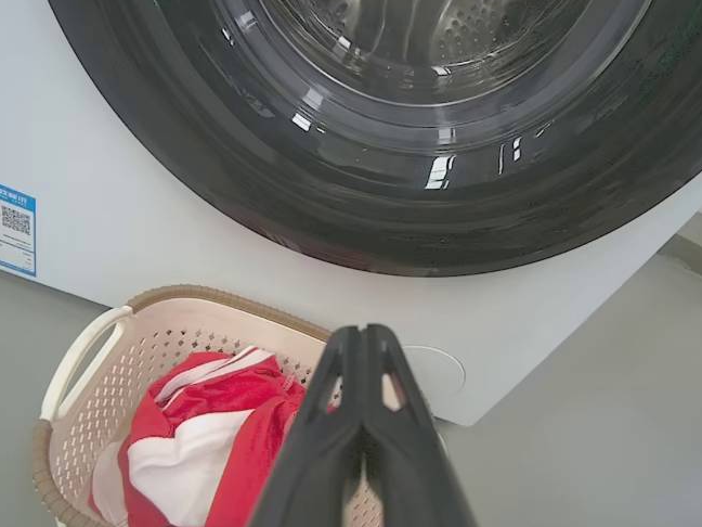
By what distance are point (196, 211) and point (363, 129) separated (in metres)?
0.170

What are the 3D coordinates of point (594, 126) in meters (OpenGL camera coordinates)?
(0.187, 0.105, -0.395)

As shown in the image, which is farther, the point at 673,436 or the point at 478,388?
the point at 673,436

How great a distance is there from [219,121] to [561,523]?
65.7 centimetres

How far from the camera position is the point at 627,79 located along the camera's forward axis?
0.374 meters

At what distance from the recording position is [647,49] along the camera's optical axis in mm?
359

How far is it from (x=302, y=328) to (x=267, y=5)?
0.927 feet

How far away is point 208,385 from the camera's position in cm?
46.3

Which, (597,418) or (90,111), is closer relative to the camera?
(90,111)

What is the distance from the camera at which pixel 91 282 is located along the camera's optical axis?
554mm

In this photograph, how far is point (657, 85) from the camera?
36.6 cm

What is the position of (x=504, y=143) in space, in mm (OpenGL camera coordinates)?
(125, 97, -424)

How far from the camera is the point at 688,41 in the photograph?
34.4cm

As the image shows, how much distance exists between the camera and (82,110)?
0.435 m

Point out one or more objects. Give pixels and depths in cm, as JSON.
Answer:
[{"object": "clothes", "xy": [206, 434], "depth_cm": 42.5}]

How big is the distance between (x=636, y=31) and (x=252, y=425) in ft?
1.317

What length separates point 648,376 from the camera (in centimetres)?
103.1

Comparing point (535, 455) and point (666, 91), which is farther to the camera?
point (535, 455)
